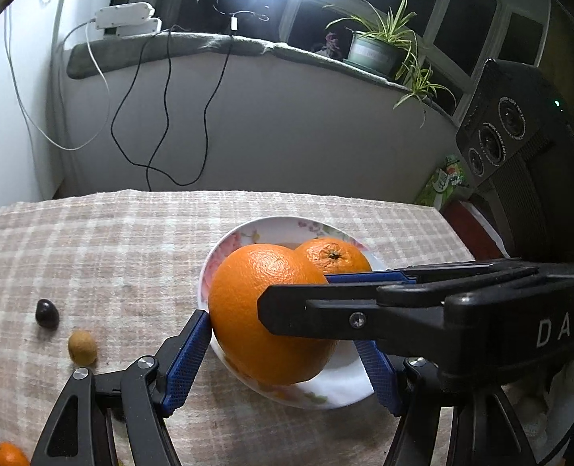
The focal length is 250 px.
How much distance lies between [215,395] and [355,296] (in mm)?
136

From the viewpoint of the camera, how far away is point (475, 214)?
2.413 ft

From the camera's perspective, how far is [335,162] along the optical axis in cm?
66.7

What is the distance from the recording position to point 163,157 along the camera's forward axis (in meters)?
0.48

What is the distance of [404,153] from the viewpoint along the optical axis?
0.71 metres

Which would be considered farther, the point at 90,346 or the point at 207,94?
the point at 207,94

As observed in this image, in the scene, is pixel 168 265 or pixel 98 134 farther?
pixel 98 134

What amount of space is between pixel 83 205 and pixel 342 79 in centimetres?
56.4

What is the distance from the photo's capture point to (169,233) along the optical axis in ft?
0.76

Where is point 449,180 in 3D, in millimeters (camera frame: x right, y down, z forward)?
(600, -204, 748)

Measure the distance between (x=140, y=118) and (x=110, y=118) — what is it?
0.231ft

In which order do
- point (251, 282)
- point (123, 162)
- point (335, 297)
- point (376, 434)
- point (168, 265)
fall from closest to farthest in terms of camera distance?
point (335, 297), point (251, 282), point (376, 434), point (168, 265), point (123, 162)

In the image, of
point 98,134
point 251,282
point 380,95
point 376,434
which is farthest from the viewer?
point 380,95

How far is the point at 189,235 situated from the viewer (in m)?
0.24

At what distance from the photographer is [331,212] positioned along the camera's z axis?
334mm

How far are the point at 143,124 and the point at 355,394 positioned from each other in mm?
551

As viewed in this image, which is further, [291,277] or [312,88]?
[312,88]

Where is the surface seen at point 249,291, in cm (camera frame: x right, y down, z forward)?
(-1.6, 2.4, 9.9)

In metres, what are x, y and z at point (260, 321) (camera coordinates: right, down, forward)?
(-0.010, 0.032, 0.084)

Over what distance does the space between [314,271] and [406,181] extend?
2.770 feet

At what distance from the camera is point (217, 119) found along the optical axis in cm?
47.8

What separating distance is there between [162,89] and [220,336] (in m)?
0.48

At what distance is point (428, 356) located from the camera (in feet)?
0.14
